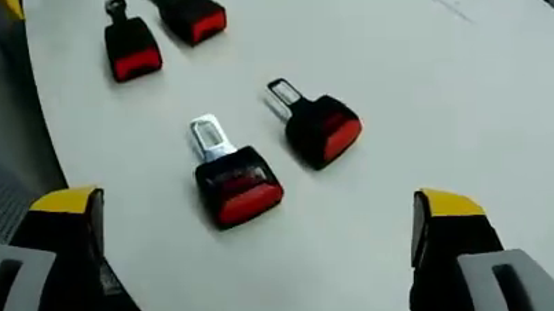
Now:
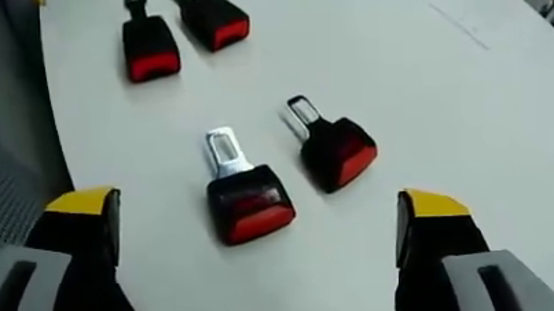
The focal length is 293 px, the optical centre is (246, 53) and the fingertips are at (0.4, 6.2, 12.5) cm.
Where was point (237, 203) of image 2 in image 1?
[224, 185]
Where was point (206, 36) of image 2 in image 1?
[185, 32]
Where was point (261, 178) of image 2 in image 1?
[246, 158]
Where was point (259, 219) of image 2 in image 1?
[247, 199]
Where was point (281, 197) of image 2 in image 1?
[266, 175]
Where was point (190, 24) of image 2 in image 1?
[169, 22]
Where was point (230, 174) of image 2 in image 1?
[216, 157]
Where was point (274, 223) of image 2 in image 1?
[263, 202]
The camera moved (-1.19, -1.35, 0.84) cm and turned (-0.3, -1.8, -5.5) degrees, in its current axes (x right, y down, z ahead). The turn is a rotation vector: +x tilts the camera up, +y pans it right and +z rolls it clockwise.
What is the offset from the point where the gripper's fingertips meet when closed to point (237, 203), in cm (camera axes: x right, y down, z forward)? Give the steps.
In image 1: (224, 185)
Lens distortion: too large to triangulate
Depth by eye ~ 17.4 cm
Right of the camera ~ -0.6 cm
Down from the camera ~ 9.8 cm
Offset = (right, down, depth) - fingertips = (-0.6, 9.8, 17.4) - (0.4, 6.2, 12.5) = (-1.0, 3.6, 4.9) cm
Between the fingers? no
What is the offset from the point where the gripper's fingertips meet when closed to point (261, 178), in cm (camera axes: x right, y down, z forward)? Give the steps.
In image 1: (246, 158)
Lens distortion: too large to triangulate
Depth by eye ~ 19.0 cm
Right of the camera ~ 1.1 cm
Down from the camera ~ 8.6 cm
Offset = (right, down, depth) - fingertips = (1.1, 8.6, 19.0) - (0.4, 6.2, 12.5) = (0.7, 2.4, 6.5) cm
Between the fingers? no
